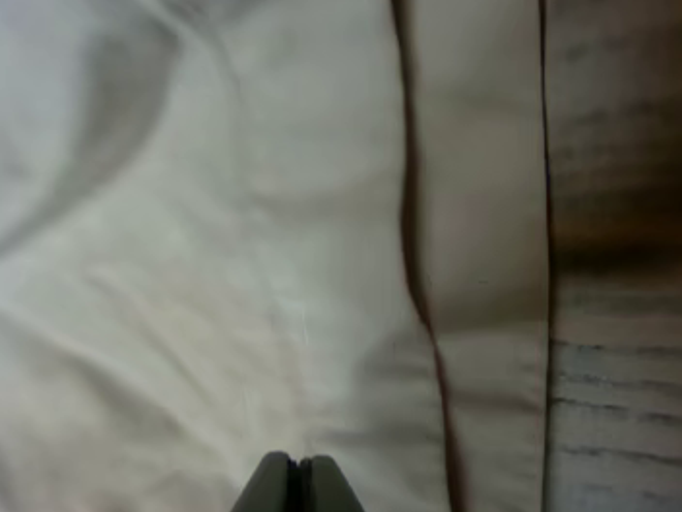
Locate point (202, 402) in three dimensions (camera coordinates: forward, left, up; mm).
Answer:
(146, 33, -35)

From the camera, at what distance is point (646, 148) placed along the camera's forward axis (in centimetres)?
9.5

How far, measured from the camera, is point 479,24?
99mm

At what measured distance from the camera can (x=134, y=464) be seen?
0.163m

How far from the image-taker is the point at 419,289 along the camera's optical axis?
11.7cm

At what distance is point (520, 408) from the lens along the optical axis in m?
0.117

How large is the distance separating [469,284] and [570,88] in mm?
36

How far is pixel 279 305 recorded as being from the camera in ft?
0.421

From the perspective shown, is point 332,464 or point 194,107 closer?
point 332,464

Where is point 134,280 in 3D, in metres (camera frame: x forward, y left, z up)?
(0.143, 0.048, -0.006)

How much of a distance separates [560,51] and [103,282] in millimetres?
110

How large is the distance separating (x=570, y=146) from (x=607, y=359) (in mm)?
37

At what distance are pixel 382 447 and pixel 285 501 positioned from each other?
2.19 inches

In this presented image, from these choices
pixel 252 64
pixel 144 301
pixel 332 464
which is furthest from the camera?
pixel 144 301

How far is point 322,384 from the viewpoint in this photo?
129mm

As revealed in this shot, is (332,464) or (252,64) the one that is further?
(252,64)

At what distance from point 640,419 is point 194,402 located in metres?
0.094

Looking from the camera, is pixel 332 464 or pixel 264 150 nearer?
pixel 332 464

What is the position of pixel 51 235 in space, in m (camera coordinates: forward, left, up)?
(0.150, 0.071, 0.005)

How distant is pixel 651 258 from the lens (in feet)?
0.329

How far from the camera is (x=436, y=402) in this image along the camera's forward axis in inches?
4.80

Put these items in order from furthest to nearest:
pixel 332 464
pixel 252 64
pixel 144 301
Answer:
1. pixel 144 301
2. pixel 252 64
3. pixel 332 464

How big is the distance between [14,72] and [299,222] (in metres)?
0.078
